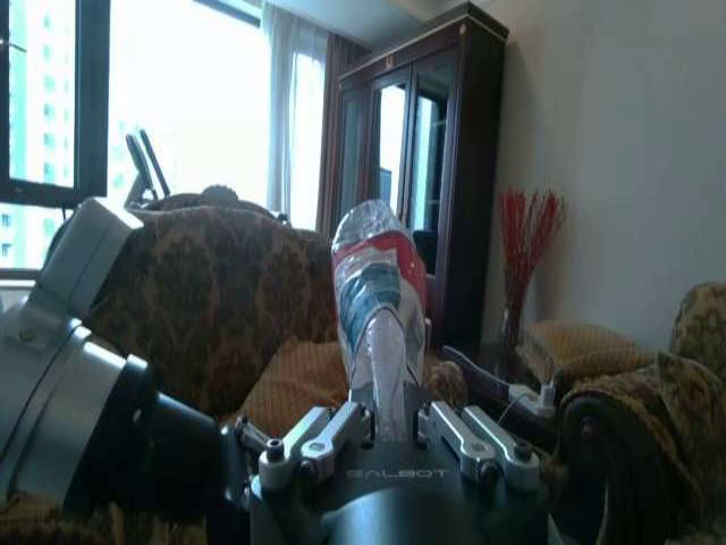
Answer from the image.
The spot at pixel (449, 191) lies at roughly 223.7 centimeters from the camera.
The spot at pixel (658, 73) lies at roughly 173.7 centimeters from the camera.
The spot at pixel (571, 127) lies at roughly 206.4 centimeters from the camera.
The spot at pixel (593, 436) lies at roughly 110.2 centimeters from the camera.
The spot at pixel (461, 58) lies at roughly 219.4 centimeters from the camera.
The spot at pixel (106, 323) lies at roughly 103.3 centimeters from the camera.
